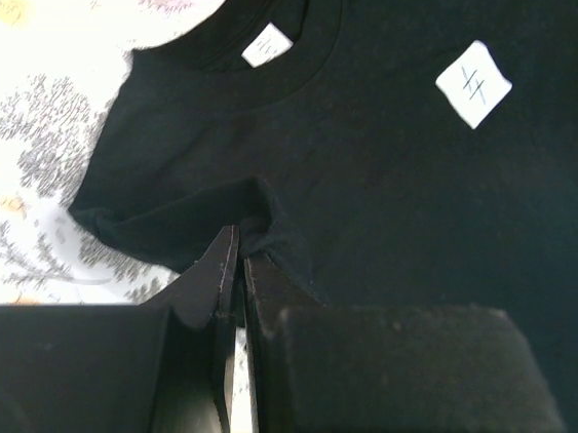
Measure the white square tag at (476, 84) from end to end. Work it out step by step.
True size ≈ 4.9 cm
Edge pixels: (454, 61), (496, 105)
Apparent size = √((496 - 454)² + (105 - 61)²) = 61 px
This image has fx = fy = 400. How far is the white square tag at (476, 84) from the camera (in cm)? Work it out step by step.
Depth = focal length · true size / apparent size = 400 · 4.9 / 61 = 32.1 cm
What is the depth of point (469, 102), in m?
0.309
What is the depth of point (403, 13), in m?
0.297
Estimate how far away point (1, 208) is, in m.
0.245
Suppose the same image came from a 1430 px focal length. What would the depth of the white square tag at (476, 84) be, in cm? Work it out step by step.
Depth = focal length · true size / apparent size = 1430 · 4.9 / 61 = 114.9 cm
